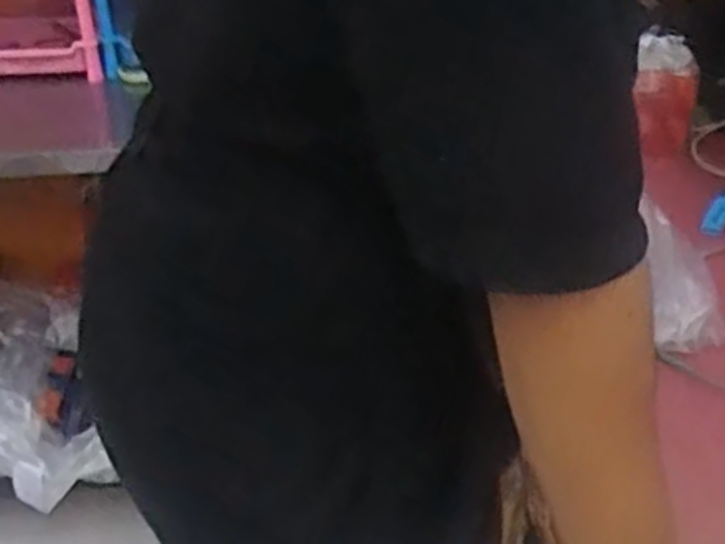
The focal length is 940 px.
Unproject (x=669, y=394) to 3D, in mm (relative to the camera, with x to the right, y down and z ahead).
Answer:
(249, 101, 749)

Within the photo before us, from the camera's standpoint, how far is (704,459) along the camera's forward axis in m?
0.675

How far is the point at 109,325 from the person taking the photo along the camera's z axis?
0.777 metres

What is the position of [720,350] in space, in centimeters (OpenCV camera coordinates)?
(31.6, 7.0, 81.7)

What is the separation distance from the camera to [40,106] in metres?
1.618

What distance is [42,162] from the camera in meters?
1.364

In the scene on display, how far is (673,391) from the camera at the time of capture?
2.485 ft

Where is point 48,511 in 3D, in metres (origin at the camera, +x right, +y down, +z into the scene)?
(-0.515, 0.397, 1.528)

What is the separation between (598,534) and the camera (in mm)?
547

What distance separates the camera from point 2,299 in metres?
1.585

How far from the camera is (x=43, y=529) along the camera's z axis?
159.9 centimetres

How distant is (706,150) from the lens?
1263 mm
